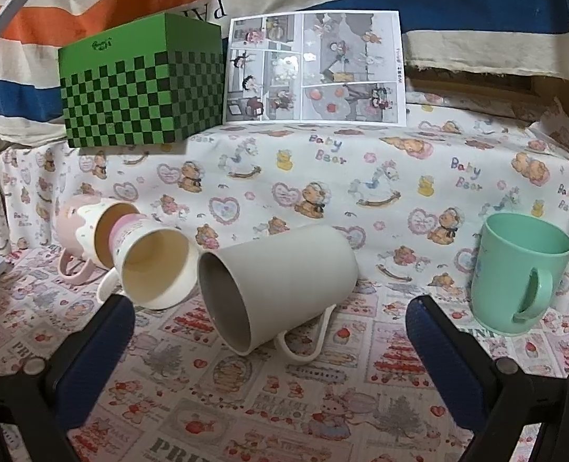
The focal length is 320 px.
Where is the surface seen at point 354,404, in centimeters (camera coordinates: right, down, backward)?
(4.8, 11.7, -19.0)

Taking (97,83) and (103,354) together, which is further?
(97,83)

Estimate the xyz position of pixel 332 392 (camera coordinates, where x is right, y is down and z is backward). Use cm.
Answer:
(3.4, 11.2, -20.2)

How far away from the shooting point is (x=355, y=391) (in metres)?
0.200

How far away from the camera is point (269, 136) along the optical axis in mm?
296

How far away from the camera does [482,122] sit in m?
0.320

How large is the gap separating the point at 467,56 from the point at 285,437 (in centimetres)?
37.2

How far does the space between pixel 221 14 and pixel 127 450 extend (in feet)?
1.610

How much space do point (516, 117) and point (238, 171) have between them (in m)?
0.357

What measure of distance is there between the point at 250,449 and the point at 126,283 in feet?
0.603

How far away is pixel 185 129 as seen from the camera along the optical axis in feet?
1.007

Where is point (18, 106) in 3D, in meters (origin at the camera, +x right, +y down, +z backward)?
(-0.431, -0.192, -0.357)

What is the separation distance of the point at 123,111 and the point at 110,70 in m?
0.048

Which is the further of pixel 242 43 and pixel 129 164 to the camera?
pixel 242 43

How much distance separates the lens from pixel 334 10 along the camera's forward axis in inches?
13.32

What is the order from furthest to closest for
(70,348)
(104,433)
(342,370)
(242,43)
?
(242,43), (342,370), (104,433), (70,348)

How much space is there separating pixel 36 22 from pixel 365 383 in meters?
0.600

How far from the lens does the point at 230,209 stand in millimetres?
336

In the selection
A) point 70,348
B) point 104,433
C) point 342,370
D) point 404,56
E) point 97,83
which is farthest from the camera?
point 404,56

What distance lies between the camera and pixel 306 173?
291 mm

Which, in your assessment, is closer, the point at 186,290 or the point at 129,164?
the point at 186,290

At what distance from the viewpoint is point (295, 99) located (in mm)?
362

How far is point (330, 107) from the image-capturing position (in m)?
0.356
